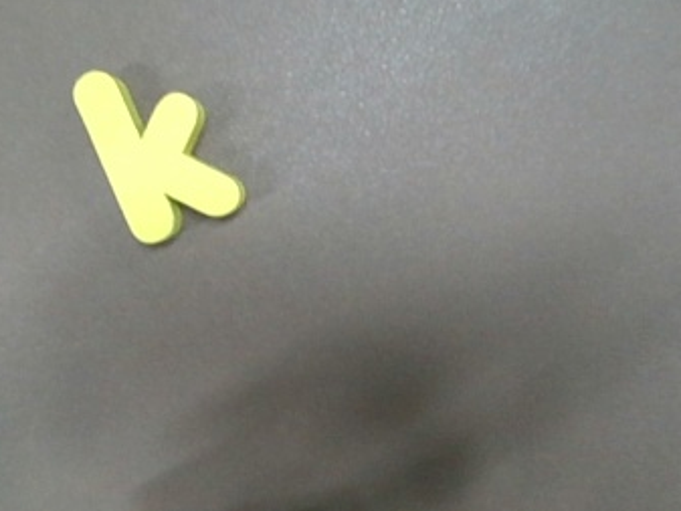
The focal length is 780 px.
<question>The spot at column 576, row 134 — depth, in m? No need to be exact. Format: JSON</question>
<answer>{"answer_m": 0.15}</answer>
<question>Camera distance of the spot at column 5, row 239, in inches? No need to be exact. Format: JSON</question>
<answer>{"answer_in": 6}</answer>
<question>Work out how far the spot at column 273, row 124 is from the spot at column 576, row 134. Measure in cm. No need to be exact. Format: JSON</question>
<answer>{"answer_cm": 6}</answer>
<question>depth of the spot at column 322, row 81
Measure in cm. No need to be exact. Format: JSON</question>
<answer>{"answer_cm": 15}</answer>
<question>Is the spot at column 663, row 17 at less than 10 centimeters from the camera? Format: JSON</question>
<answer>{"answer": false}</answer>
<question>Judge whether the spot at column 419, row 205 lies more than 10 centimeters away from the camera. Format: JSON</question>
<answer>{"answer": true}</answer>
